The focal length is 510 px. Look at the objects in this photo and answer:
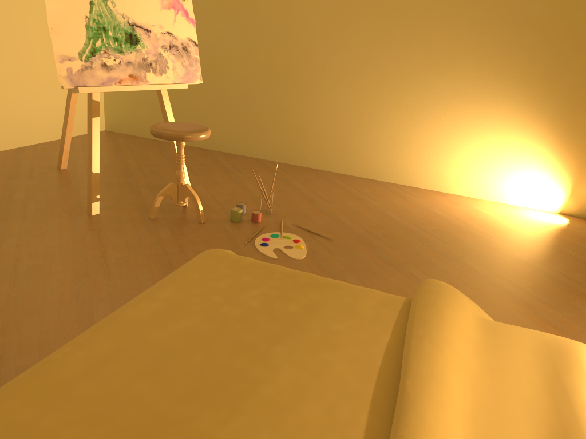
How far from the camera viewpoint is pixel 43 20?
4.30 meters

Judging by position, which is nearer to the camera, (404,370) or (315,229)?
(404,370)

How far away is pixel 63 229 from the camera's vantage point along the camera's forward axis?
9.20ft

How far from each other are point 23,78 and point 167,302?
12.2ft

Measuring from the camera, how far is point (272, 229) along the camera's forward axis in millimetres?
3073

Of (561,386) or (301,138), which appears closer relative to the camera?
(561,386)

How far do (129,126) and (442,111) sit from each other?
10.0 feet

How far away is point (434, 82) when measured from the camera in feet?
12.9

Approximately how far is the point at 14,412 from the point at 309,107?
3.74 m

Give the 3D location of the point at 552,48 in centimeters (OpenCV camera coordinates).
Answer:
(184, -121, 359)

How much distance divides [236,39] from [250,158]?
104cm

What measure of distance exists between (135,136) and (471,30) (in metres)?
3.25

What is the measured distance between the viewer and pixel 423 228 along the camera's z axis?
10.9 ft

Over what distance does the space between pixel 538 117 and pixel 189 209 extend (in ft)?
8.60

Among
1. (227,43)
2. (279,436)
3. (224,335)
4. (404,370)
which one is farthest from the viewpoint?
(227,43)

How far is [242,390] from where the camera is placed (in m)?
1.06

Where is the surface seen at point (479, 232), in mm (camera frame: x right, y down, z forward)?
(1227, 88, 3333)

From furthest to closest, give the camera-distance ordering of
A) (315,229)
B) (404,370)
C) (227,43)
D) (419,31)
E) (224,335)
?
(227,43), (419,31), (315,229), (224,335), (404,370)

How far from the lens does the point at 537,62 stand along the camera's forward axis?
3.65 m

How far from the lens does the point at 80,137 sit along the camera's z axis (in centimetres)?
488

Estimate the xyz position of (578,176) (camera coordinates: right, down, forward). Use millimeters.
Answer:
(2119, -317, 3770)

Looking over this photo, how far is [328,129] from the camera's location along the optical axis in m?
4.37

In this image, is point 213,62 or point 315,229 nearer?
point 315,229
